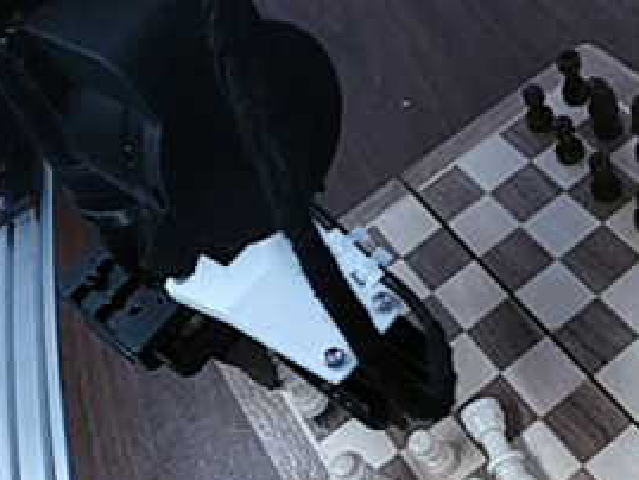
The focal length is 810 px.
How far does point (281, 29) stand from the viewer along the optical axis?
186mm

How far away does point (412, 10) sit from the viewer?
1.951ft

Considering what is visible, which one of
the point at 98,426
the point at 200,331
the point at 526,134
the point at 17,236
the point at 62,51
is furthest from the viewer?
the point at 17,236

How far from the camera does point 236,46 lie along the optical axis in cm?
17.7

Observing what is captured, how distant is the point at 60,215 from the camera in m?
0.629

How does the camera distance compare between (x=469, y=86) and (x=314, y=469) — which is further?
(x=469, y=86)

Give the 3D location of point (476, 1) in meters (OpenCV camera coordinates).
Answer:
(0.114, -0.176, 0.570)

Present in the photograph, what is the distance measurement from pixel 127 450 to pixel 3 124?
0.350m

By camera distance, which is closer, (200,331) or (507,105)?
(200,331)

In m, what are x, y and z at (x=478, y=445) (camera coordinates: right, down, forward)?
(0.069, 0.092, 0.348)

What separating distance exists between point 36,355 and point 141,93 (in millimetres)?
420

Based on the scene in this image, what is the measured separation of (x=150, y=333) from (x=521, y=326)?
0.180 meters

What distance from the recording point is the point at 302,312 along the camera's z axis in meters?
0.262

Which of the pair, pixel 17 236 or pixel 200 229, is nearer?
pixel 200 229

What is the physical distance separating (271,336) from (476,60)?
13.09 inches

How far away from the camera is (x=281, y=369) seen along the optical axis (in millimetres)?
362

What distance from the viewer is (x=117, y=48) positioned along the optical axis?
169mm

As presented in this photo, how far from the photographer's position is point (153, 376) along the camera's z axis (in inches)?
19.19

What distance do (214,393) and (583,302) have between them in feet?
0.706

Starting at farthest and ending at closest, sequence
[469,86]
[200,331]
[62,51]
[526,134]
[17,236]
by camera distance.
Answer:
1. [17,236]
2. [469,86]
3. [526,134]
4. [200,331]
5. [62,51]

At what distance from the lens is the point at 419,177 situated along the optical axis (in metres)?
0.455

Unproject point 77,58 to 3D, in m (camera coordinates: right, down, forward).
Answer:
(-0.058, -0.041, 0.182)
